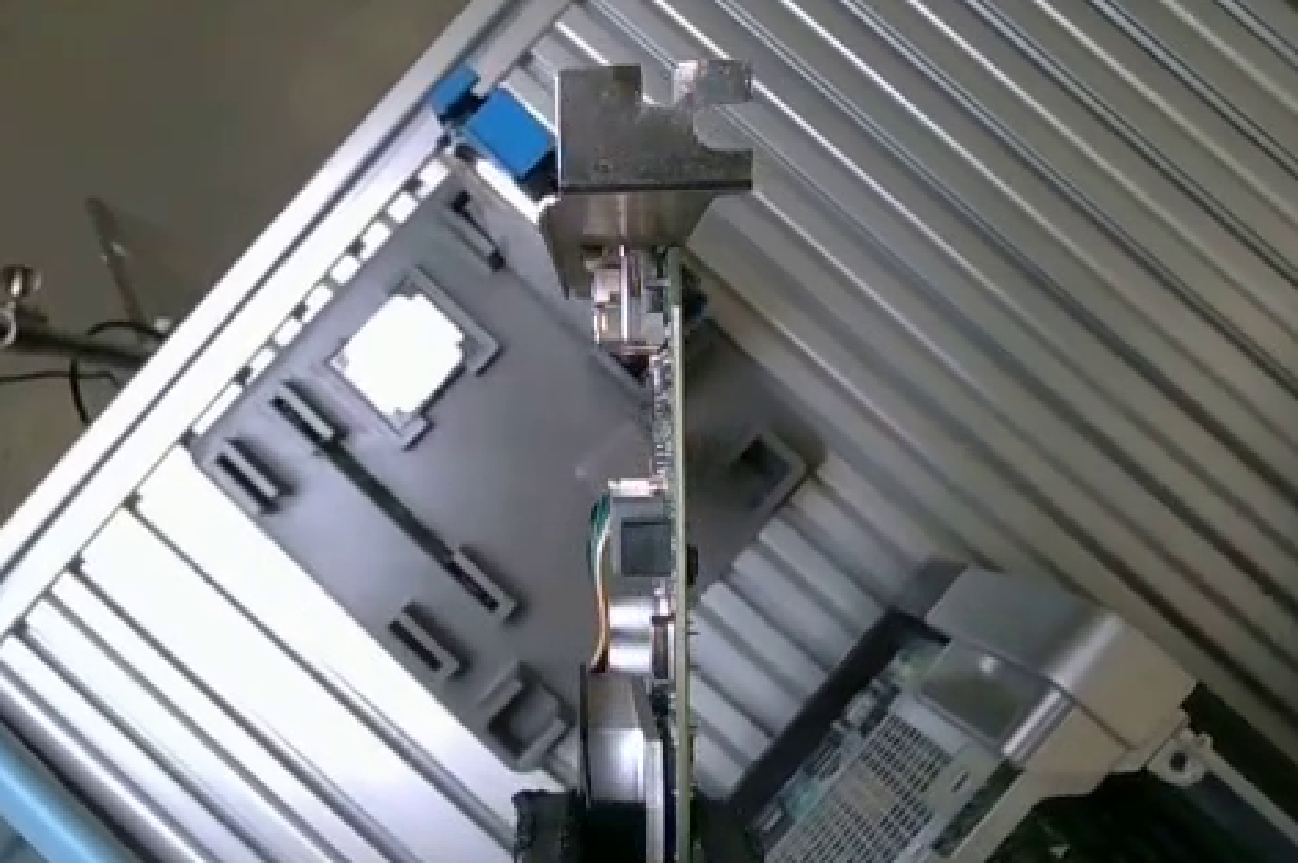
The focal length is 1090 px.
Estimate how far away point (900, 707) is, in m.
0.436
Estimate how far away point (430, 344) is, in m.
0.489
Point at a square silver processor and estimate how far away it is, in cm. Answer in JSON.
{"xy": [402, 355], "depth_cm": 48.8}
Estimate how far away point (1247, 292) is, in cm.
50.5
